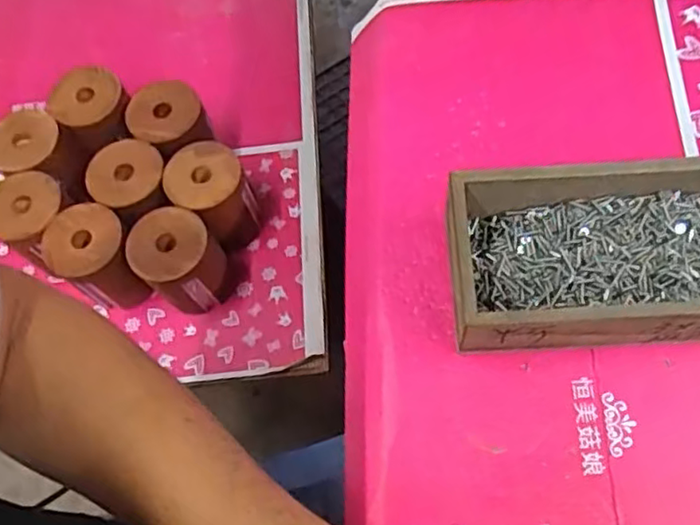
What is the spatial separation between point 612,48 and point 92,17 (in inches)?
29.01

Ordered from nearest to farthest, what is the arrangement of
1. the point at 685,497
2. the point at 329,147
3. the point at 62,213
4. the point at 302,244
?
the point at 685,497 → the point at 62,213 → the point at 302,244 → the point at 329,147

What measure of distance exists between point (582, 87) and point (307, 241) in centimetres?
36.0

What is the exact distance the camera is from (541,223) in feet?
1.328

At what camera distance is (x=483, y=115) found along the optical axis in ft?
1.580

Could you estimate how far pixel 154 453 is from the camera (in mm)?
293

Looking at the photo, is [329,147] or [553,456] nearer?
[553,456]

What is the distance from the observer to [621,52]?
0.485 meters

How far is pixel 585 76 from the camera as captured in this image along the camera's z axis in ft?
1.583

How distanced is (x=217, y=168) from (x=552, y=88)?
349 millimetres

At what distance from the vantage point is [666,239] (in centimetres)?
39.1

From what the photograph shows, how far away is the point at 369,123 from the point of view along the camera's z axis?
1.627 feet

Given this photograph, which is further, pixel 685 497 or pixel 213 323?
pixel 213 323

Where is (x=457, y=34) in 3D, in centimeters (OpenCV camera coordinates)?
(8.7, -18.2, 51.2)

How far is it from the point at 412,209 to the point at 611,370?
6.76 inches

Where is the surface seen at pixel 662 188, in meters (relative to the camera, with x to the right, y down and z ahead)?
(0.200, -0.047, 0.397)

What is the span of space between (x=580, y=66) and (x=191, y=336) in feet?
1.547

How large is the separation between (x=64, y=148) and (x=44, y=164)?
0.093 ft

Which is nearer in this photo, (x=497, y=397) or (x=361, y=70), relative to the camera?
(x=497, y=397)

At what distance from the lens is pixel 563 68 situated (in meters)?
0.488

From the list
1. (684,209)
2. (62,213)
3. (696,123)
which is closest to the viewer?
(684,209)

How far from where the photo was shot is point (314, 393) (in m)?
1.079

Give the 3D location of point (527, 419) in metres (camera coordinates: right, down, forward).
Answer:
(0.111, 0.098, 0.386)
